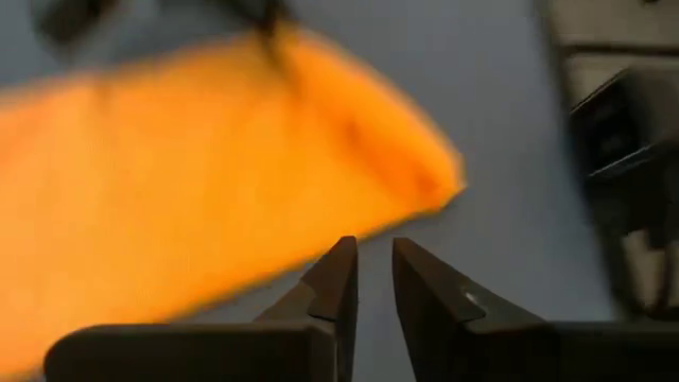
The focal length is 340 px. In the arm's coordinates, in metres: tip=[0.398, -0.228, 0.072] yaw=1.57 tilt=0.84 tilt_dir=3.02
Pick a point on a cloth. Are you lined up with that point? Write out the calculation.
Cloth: at (198, 160)
Where the gripper would land if lowered vertically: (348, 292)
Error right in the image ~ -0.079 m
Error up in the image ~ 0.065 m
Image right, in the arm's axes = (cos(yaw), sin(yaw)) = (cos(1.57), sin(1.57)) = (0.001, 1.000)
Image up, in the arm's axes = (-sin(yaw), cos(yaw)) = (-1.000, 0.001)
Move = error right * image right + error up * image up = -0.079 * (0.001, 1.000) + 0.065 * (-1.000, 0.001) = (-0.065, -0.079) m
Goal = tip + move = (0.398, -0.228) + (-0.065, -0.079) = (0.333, -0.307) m
Distance to move = sqrt((-0.065)**2 + (-0.079)**2) = 0.102 m
Lined up (within 0.02 m)? 0.102 >= 0.02, so no
